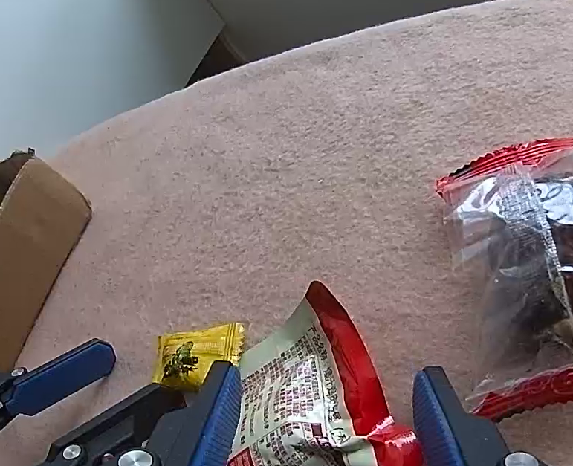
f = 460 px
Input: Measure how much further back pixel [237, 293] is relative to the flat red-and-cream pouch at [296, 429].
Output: 0.065 meters
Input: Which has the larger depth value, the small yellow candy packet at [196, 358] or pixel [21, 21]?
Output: pixel [21, 21]
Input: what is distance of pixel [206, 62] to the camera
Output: 0.790 meters
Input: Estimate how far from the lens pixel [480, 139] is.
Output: 0.158 meters
